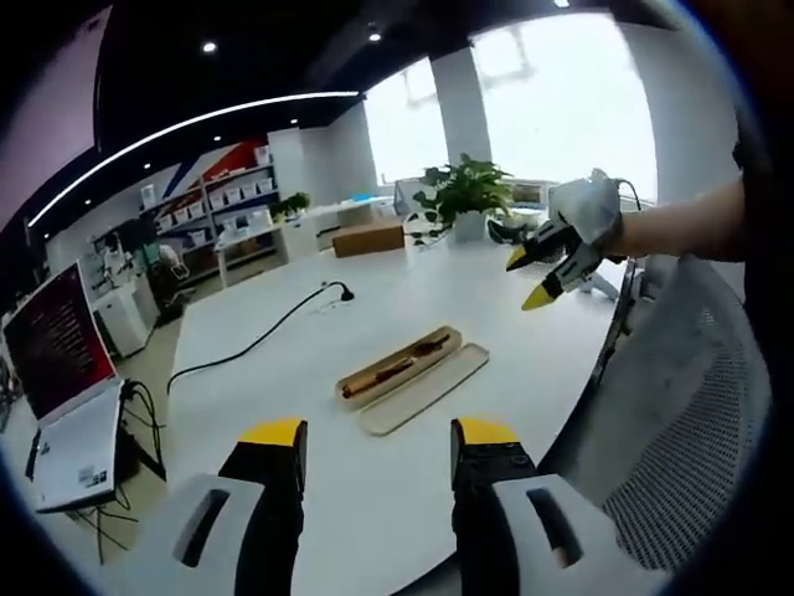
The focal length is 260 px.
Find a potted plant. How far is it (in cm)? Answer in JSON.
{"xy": [469, 189], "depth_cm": 93.9}
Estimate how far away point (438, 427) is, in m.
0.321
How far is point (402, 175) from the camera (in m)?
3.904
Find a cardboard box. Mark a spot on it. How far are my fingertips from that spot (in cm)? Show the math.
Where the fingertips would meet: pixel (382, 401), depth ≈ 12.4 cm
Cardboard box: pixel (379, 236), depth ≈ 106.7 cm
Forward = object depth - fingertip depth = 106.7 - 12.4 = 94.3 cm
Right of the fingertips ≈ -3.3 cm
Down from the fingertips ≈ -31.7 cm
Straight-line distance = √(forward² + right² + down²) = √(94.3² + (-3.3)² + (-31.7)²) = 99.5 cm
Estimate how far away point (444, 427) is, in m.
0.318
